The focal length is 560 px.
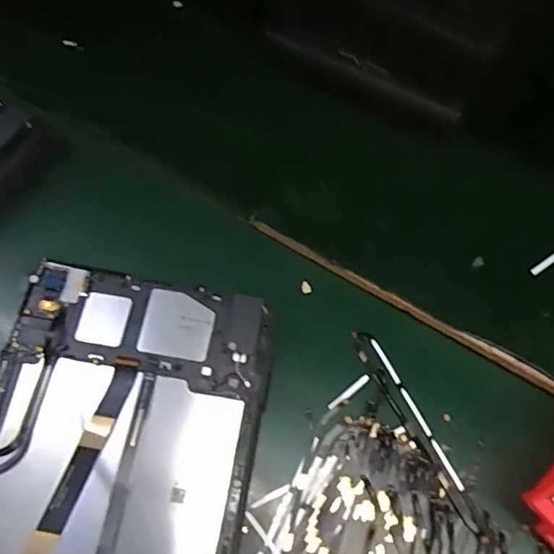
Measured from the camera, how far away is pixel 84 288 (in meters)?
0.351

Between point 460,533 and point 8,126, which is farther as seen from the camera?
point 8,126

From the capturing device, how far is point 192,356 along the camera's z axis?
1.101 ft

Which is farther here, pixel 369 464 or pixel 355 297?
pixel 355 297

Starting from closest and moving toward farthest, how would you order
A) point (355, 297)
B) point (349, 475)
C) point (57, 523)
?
point (57, 523), point (349, 475), point (355, 297)

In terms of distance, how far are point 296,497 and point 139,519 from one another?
6.53 inches

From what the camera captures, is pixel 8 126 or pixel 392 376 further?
pixel 8 126

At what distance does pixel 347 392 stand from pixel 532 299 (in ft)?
0.461

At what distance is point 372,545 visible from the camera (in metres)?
0.310

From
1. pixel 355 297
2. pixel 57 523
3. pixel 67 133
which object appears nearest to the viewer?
pixel 57 523

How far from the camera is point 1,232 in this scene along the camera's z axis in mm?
375

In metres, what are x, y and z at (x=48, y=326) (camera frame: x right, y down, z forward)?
(-0.137, 0.030, 0.335)

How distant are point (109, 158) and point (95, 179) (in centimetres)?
2.5

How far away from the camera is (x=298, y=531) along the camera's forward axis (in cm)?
31.5

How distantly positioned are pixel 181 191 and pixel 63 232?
0.089 m

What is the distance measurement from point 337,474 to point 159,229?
7.99 inches

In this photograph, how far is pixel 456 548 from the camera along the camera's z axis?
31.4 centimetres

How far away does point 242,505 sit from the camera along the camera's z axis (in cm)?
32.3

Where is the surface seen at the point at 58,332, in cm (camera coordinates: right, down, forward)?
(-13.0, 3.3, 33.3)

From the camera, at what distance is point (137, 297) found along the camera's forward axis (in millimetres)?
348

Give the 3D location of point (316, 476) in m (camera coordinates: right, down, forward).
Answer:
(0.023, 0.118, 0.328)

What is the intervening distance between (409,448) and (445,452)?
0.91 inches

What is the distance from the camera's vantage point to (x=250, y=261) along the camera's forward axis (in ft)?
1.268
